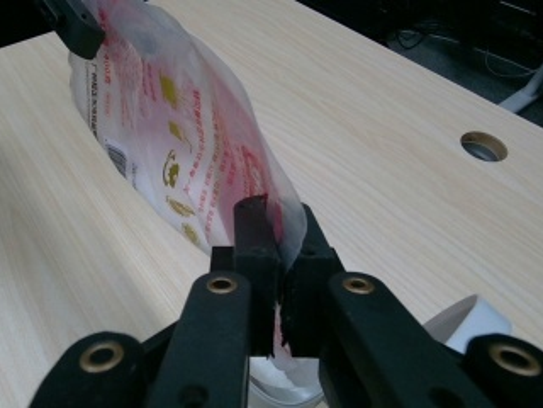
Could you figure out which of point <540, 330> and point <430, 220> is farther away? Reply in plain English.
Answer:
point <430, 220>
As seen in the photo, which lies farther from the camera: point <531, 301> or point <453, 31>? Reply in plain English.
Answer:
Point <453, 31> is further.
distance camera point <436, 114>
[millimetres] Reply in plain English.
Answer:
Maybe 469 mm.
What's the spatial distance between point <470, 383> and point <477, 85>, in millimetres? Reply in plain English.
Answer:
About 1792 mm, straight-line.
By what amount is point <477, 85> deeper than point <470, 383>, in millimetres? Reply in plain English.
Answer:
Point <477, 85> sits 1521 mm further back.
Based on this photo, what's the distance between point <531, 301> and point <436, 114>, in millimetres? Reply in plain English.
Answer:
I get 239 mm.
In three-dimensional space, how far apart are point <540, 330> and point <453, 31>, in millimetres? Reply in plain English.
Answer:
Around 1804 mm, point to point.
